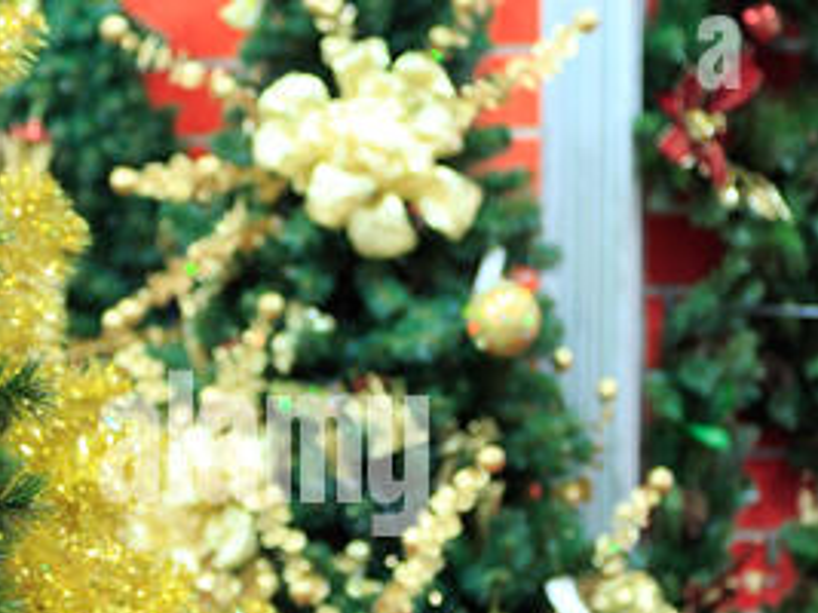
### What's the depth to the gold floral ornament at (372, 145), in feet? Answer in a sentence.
I'd estimate 8.1 ft.

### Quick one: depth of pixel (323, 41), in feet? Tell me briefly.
Depth: 8.3 ft.

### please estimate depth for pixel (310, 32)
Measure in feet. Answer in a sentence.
The camera is 8.4 ft from pixel (310, 32).

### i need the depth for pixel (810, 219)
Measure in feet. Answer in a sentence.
I'd estimate 9.2 ft.

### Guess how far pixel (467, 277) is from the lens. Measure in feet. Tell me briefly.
Roughly 8.4 ft from the viewpoint.

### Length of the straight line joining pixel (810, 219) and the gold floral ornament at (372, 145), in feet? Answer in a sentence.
They're about 1.9 ft apart.

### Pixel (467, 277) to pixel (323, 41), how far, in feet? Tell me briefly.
Close to 0.9 ft.

